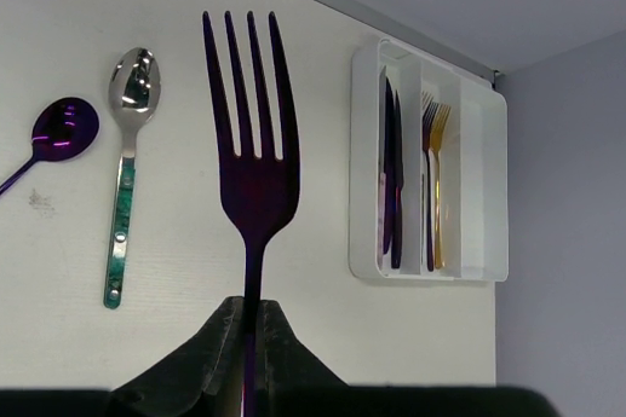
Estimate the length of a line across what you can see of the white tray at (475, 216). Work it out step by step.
Actual size ≈ 27.0 cm
Edges: (428, 278), (431, 58)
Size in the image = sqrt((431 - 428)^2 + (278 - 58)^2) = 220 px
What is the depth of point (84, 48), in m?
0.376
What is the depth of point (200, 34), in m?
0.436
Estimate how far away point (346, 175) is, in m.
0.532
